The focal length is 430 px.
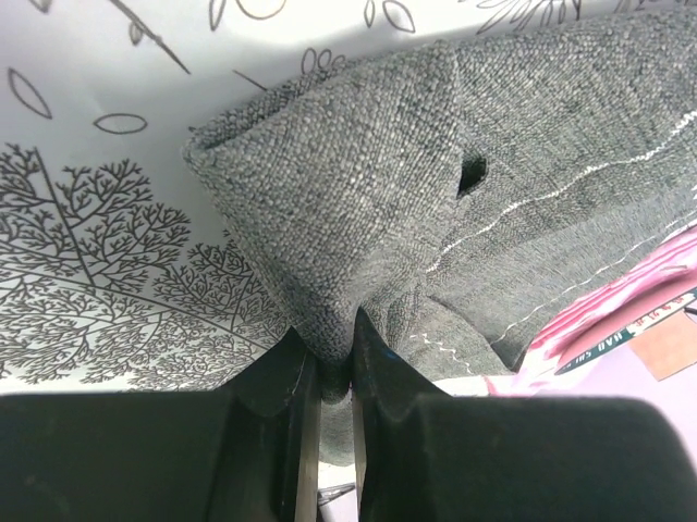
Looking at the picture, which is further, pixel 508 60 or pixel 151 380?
pixel 151 380

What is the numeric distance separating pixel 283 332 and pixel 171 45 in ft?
0.36

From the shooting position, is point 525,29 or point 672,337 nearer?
point 525,29

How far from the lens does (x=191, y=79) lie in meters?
0.07

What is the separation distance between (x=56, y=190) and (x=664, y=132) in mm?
136

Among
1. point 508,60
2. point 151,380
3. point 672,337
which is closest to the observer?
point 508,60

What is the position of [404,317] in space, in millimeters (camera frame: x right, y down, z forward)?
(26, 21, 173)

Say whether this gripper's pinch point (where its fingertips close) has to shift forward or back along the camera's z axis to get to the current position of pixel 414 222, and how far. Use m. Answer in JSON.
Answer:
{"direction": "back", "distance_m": 0.048}

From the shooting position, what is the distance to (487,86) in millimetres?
84

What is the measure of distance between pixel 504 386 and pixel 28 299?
49.3 cm

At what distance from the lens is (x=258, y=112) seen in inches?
2.98

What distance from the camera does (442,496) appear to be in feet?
0.11

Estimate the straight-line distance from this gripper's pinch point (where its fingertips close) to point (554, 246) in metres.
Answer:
0.11

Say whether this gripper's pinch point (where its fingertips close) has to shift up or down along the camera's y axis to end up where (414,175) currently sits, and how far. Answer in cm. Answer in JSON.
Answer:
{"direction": "up", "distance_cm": 3.7}

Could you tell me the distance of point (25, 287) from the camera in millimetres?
86

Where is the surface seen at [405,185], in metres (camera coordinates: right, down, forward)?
(0.014, -0.017, 0.090)

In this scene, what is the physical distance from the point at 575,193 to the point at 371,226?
75 mm

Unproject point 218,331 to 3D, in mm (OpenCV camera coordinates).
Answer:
(-38, 21, 133)

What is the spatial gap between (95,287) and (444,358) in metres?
0.19

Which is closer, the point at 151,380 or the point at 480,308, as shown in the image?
the point at 151,380

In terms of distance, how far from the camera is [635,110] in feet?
0.32

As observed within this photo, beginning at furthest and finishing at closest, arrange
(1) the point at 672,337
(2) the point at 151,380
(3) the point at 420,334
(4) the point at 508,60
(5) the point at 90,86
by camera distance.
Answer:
(1) the point at 672,337, (3) the point at 420,334, (2) the point at 151,380, (4) the point at 508,60, (5) the point at 90,86

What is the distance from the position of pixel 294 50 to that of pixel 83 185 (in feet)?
0.14

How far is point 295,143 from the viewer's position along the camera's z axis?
7.8 centimetres

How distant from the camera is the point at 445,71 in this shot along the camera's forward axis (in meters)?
0.08

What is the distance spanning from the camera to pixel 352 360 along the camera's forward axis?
11.8 centimetres

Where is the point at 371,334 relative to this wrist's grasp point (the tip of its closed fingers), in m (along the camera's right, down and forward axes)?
(0.010, 0.001, -0.035)
